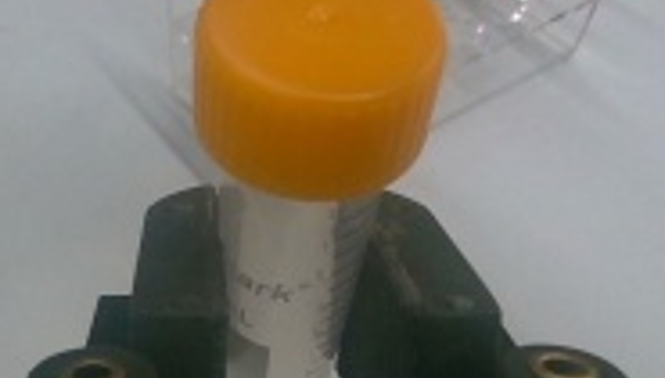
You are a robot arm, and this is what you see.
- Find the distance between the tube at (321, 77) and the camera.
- Around 0.063 m.
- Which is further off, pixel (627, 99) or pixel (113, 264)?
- Pixel (627, 99) is the farther one.
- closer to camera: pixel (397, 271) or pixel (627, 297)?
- Going with pixel (397, 271).
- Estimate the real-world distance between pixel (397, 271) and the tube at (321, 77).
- roughly 0.029 m
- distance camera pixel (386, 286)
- Estimated at 0.084 m.
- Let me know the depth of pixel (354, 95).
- Around 0.063 m.
